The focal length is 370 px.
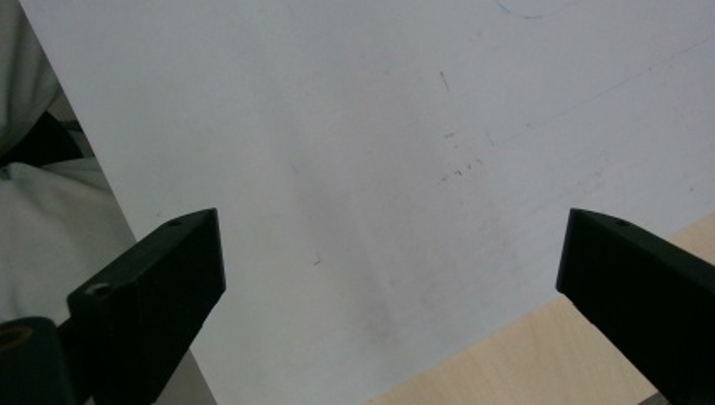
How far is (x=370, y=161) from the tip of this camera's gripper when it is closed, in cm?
14.7

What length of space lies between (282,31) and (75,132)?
15.38 inches

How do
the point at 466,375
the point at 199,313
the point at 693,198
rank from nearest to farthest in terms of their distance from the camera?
the point at 199,313, the point at 466,375, the point at 693,198

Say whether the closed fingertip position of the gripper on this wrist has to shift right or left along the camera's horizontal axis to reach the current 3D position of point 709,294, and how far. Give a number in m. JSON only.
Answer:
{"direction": "right", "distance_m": 0.050}

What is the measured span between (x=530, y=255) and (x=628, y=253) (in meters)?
0.203

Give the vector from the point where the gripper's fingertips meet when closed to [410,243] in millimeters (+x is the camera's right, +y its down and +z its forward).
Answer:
(29, 23, 144)

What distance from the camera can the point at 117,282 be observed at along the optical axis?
61 millimetres

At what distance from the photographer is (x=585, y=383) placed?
0.268 metres

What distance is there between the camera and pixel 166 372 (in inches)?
2.81

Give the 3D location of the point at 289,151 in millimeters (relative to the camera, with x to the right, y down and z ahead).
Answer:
(-46, -35, 249)

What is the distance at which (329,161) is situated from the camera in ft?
0.827

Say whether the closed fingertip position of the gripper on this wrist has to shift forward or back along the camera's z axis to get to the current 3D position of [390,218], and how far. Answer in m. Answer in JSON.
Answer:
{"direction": "forward", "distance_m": 0.143}

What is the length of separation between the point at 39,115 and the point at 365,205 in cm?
43.5

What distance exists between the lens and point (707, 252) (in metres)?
0.282

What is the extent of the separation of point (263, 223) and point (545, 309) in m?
0.210

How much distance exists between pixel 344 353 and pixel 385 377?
0.107 ft

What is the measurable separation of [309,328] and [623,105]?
286 mm

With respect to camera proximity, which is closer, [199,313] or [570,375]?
[199,313]

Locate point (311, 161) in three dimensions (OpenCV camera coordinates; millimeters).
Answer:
(-31, -28, 251)

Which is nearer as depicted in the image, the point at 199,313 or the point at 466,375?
the point at 199,313

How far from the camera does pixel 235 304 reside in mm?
242

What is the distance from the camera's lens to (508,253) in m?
0.263

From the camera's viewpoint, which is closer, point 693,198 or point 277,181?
point 277,181

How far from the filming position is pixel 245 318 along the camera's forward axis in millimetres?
242

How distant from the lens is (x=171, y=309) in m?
0.073

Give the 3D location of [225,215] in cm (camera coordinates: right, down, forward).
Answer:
(-8.7, 0.9, 24.3)

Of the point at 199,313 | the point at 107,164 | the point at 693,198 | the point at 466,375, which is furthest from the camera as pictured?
the point at 693,198
